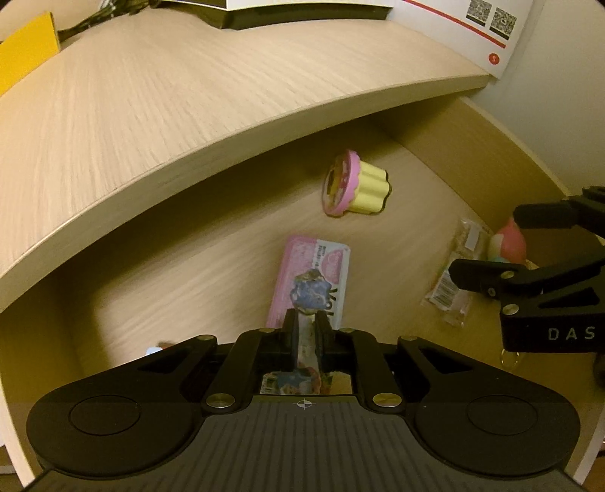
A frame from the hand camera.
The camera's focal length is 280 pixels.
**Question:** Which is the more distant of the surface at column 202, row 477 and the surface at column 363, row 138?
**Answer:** The surface at column 363, row 138, I'd say.

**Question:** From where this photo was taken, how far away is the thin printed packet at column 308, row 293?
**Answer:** It's 16.3 centimeters away.

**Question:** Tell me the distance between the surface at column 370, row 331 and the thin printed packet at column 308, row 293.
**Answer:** It comes to 5.7 centimeters.

